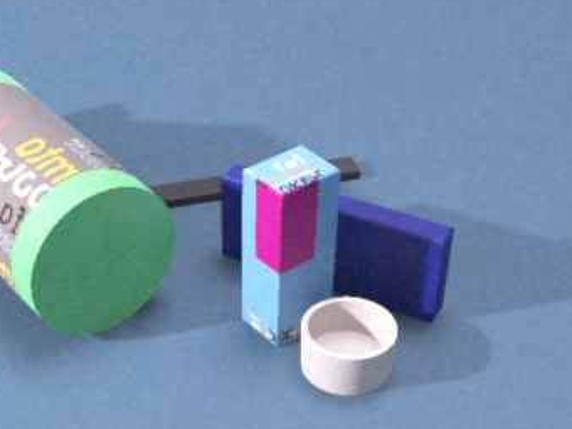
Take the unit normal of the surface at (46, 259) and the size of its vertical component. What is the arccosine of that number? approximately 89°
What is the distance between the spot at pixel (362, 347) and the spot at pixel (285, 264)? approximately 4.9 cm
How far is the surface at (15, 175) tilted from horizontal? approximately 30°
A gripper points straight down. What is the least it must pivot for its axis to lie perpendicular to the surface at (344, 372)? approximately 88°
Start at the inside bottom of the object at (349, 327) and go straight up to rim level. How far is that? approximately 1.5 cm
